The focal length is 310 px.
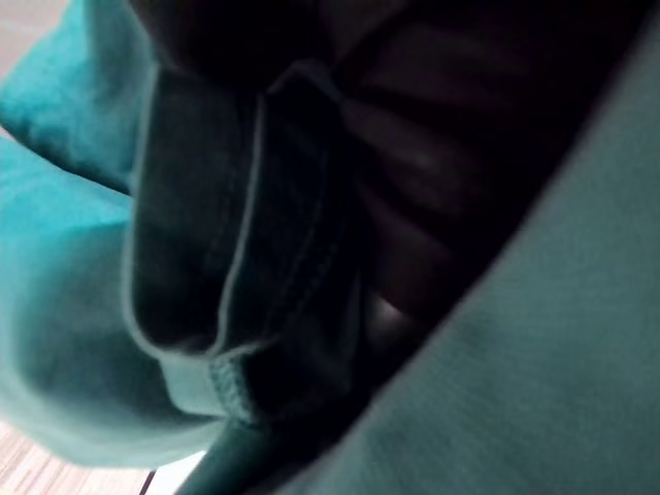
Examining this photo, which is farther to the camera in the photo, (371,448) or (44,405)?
(44,405)

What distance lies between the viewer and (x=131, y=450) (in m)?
0.098

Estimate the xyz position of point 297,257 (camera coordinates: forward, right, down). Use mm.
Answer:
(65, -9, 0)

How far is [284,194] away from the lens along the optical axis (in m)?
0.063

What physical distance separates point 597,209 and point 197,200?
0.062 m

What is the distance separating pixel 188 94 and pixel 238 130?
0.033 feet

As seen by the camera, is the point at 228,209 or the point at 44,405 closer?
the point at 228,209

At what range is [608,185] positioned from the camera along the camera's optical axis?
37 millimetres

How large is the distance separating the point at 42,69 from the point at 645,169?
157mm

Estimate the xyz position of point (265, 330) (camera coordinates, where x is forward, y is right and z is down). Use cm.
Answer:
(6.2, -1.5, 1.5)

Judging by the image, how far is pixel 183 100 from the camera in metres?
0.056

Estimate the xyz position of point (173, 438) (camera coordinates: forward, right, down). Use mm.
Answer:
(90, -48, 52)

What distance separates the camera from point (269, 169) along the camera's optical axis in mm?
61

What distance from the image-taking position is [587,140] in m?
0.042

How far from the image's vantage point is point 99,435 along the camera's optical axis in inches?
3.56

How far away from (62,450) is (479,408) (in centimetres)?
13.6

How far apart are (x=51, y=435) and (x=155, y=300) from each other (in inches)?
3.23

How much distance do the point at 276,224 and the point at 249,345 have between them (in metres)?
0.024

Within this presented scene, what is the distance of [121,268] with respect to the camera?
7.4 centimetres

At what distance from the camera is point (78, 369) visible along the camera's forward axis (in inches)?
3.05
